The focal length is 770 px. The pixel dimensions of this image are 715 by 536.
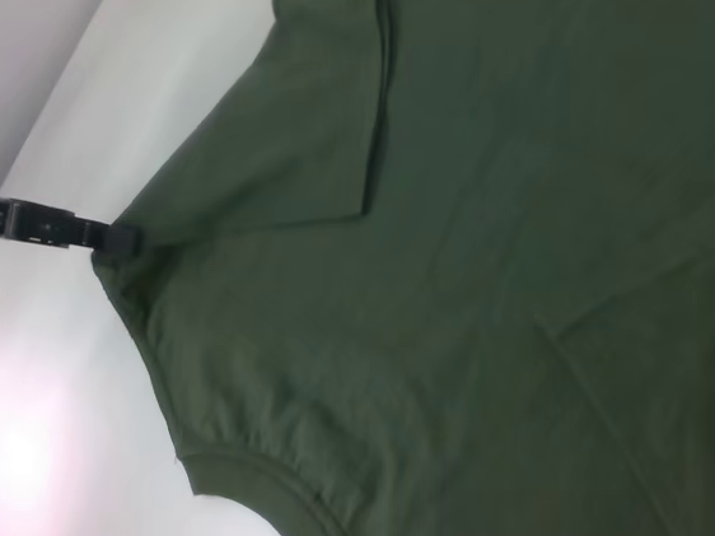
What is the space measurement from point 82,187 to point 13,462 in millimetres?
233

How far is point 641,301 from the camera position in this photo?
293 mm

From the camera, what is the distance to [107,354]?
0.559 meters

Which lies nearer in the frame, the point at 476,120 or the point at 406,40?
the point at 476,120

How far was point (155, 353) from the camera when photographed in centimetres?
50.9

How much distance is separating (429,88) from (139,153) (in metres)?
0.301

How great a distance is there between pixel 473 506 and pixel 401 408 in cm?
5.9

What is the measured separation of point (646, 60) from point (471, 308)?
13.1 centimetres

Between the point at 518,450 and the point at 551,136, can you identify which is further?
the point at 551,136

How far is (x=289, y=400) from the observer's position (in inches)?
15.83

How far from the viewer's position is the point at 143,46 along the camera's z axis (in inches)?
27.39

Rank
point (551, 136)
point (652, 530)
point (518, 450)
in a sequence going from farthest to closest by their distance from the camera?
point (551, 136) > point (518, 450) > point (652, 530)

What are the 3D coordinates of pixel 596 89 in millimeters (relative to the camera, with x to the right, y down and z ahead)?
(107, -80, 343)

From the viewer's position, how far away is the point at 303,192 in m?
0.454

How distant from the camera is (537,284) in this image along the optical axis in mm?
327

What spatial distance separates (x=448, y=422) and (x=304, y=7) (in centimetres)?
30.9

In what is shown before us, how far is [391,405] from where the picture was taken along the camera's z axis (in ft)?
1.170

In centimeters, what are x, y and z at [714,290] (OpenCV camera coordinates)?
(12.9, 0.8, 27.6)

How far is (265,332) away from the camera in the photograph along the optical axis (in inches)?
17.12

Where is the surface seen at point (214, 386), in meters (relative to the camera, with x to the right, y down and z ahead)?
(-0.082, 0.068, 0.448)

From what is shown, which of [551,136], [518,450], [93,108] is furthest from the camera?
[93,108]

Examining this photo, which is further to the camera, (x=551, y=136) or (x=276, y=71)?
(x=276, y=71)

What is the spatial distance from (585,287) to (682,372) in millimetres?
53
